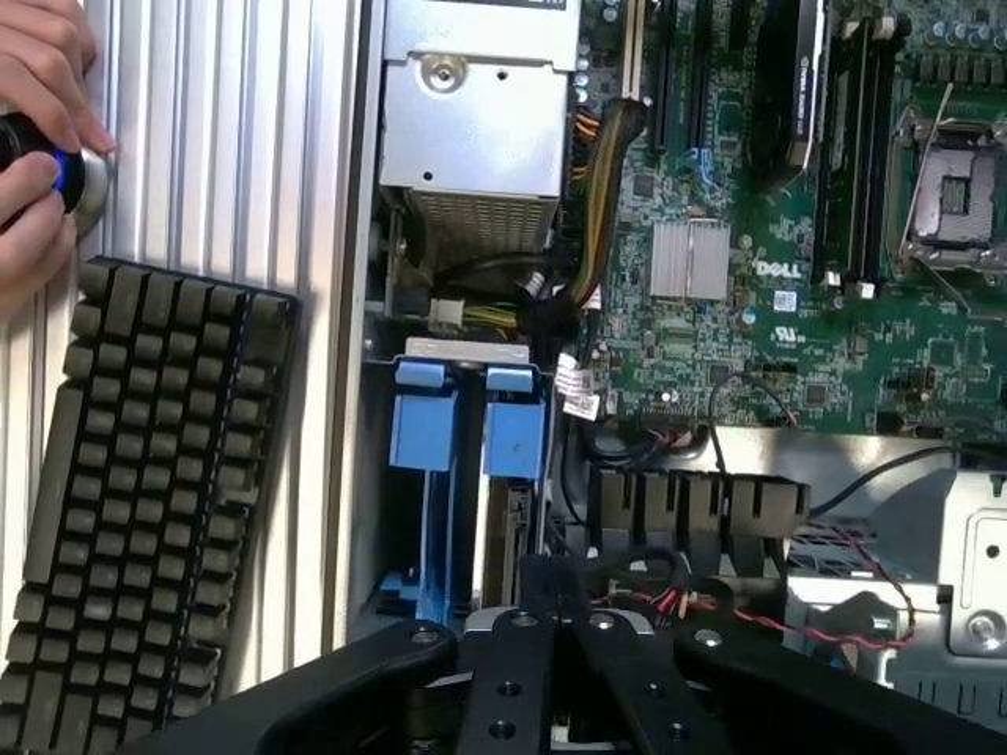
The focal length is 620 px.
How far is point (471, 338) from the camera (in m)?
0.301
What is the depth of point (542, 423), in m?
0.224
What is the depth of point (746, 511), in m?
0.289
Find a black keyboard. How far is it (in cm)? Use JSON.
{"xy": [162, 449], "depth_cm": 34.8}
